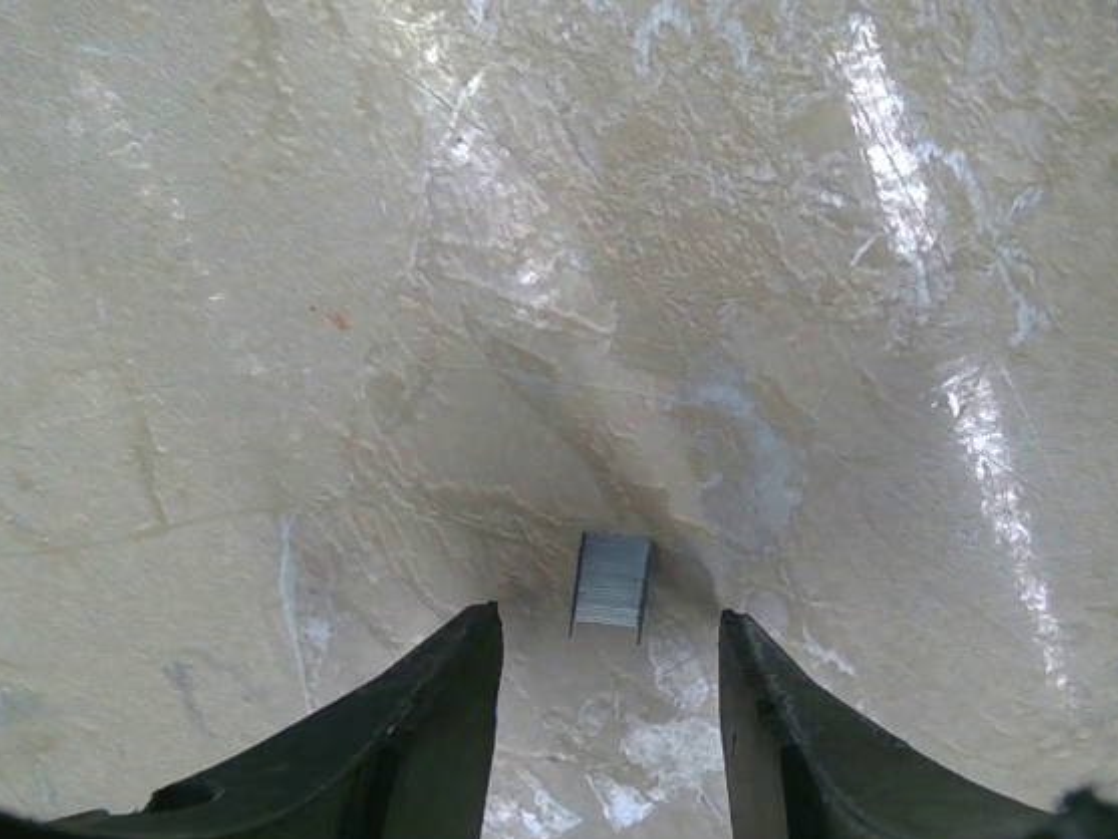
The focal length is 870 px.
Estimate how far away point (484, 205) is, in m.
0.137
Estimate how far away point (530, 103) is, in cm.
13.3
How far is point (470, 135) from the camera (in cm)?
13.4
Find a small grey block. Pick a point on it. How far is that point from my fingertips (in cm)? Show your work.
Where the fingertips would meet: pixel (609, 631), depth ≈ 14.8 cm
Small grey block: pixel (609, 593), depth ≈ 15.6 cm
Forward = object depth − fingertip depth = 15.6 − 14.8 = 0.8 cm
Right of the fingertips ≈ 0.0 cm
Down from the fingertips ≈ -0.6 cm
Straight-line distance = √(forward² + right² + down²) = √(0.8² + 0.0² + (-0.6)²) = 1.0 cm
